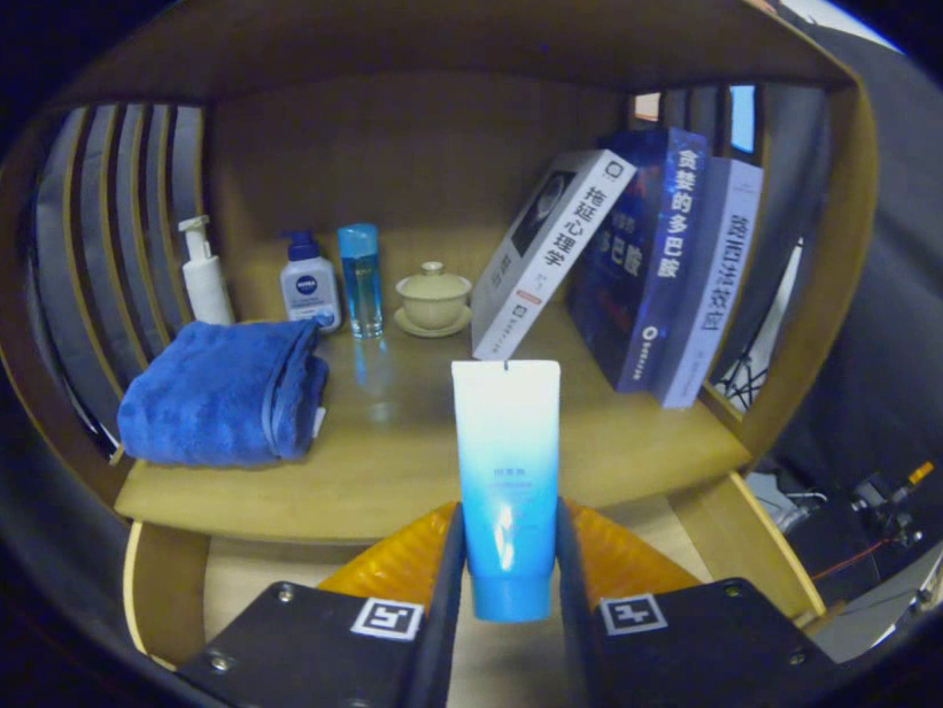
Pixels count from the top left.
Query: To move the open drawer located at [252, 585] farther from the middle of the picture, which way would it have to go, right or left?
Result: left
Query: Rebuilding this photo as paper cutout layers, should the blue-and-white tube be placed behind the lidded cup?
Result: no
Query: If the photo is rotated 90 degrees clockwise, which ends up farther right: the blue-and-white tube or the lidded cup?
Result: the lidded cup
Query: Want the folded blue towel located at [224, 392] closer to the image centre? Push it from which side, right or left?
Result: left
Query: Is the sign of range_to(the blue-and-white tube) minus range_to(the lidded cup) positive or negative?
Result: negative
